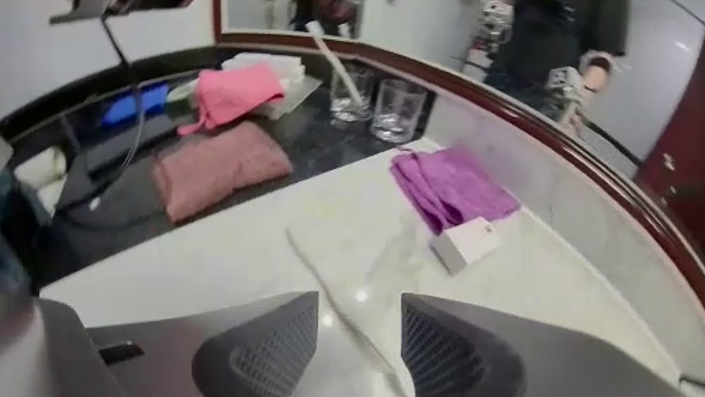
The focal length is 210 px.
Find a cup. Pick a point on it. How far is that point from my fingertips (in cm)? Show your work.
Where the fingertips would meet: pixel (349, 286), depth ≈ 10.7 cm
Cup: pixel (398, 104), depth ≈ 32.8 cm
Forward = object depth - fingertip depth = 32.8 - 10.7 = 22.1 cm
Right of the fingertips ≈ 6.5 cm
Down from the fingertips ≈ -18.6 cm
Distance = √(forward² + right² + down²) = √(22.1² + 6.5² + (-18.6)²) = 29.6 cm
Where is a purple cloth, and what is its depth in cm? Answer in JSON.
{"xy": [446, 185], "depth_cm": 28.2}
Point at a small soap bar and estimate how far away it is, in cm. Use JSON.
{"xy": [467, 242], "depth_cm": 19.1}
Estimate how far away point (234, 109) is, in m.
0.303
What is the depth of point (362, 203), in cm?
24.5
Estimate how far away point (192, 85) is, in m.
0.321
